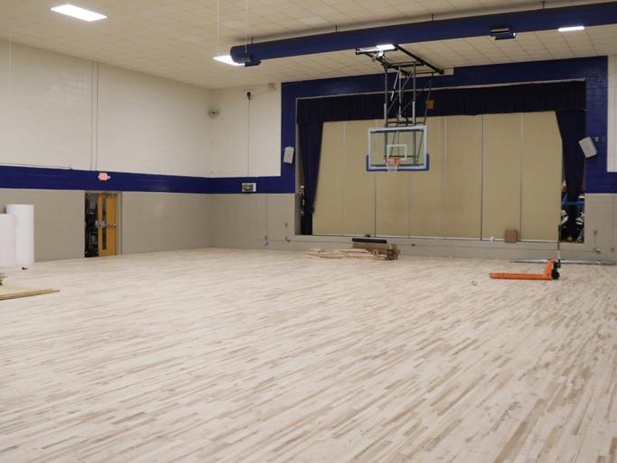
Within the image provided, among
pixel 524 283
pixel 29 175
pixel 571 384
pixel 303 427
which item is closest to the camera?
pixel 303 427

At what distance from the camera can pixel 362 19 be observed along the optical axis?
434 inches

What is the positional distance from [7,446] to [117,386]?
1076 mm

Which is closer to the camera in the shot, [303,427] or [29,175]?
[303,427]

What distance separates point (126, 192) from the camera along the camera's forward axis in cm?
1493

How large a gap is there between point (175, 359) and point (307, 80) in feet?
40.2

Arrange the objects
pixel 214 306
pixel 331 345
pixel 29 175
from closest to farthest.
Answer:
pixel 331 345 → pixel 214 306 → pixel 29 175

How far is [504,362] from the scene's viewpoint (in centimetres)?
479

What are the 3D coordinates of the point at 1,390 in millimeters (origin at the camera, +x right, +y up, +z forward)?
(-1910, -990, 4036)

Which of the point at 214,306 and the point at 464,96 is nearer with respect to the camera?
the point at 214,306

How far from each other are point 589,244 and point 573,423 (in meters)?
10.8

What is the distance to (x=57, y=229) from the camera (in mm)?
13309

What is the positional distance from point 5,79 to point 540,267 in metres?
10.7

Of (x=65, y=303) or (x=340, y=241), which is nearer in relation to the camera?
(x=65, y=303)

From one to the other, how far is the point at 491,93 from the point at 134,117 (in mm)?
8139

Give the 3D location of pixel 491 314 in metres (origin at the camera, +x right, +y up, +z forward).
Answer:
(1.96, -0.89, 6.89)

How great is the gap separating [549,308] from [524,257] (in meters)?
6.81

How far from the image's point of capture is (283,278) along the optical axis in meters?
10.2

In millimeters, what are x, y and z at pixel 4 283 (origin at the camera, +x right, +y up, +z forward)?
(-4270, -726, 9130)

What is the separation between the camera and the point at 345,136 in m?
16.3

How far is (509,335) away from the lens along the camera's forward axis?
580cm

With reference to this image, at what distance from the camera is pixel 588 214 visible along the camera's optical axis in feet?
43.7

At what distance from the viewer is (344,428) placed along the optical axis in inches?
132
